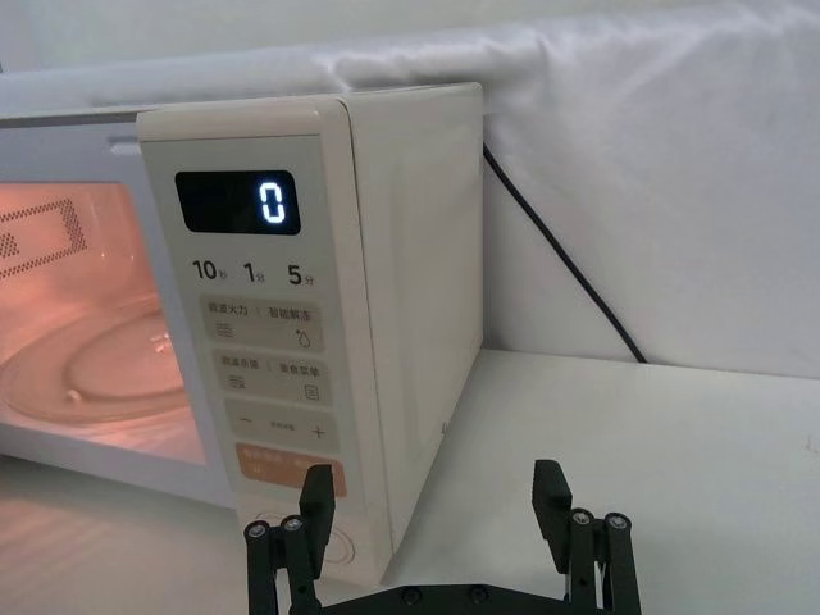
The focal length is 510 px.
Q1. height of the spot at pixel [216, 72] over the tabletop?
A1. approximately 28.1 cm

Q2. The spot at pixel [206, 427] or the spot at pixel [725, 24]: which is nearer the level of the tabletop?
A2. the spot at pixel [206, 427]

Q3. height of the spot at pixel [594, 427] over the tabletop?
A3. approximately 0.0 cm

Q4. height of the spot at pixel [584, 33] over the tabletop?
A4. approximately 28.8 cm

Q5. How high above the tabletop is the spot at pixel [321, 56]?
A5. approximately 28.7 cm

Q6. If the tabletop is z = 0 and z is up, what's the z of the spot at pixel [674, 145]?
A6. approximately 20.5 cm

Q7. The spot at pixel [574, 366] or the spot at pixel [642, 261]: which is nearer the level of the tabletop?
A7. the spot at pixel [574, 366]

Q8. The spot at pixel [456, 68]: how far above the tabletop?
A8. approximately 26.9 cm

